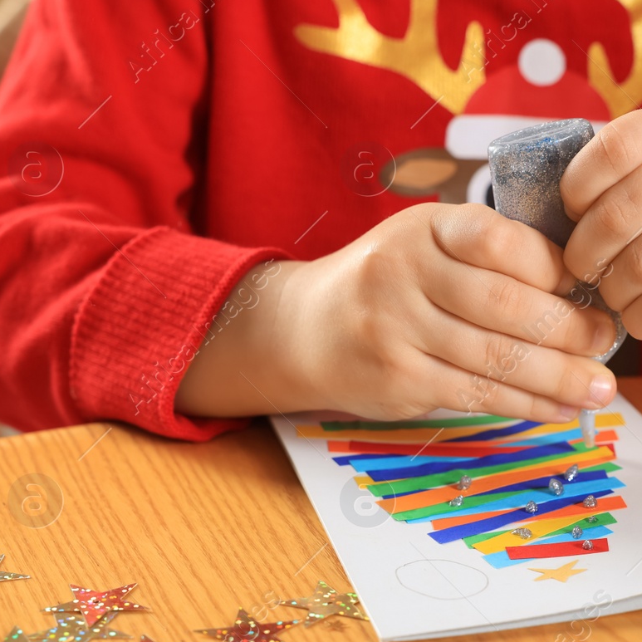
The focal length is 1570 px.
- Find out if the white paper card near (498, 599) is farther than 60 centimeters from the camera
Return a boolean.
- False
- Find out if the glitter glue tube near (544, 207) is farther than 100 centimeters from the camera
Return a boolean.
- False
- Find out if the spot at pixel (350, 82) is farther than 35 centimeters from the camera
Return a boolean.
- True
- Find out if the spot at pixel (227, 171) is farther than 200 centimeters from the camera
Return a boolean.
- False
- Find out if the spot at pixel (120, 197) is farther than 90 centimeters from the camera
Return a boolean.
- False
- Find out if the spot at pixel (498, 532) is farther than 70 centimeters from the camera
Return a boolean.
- False
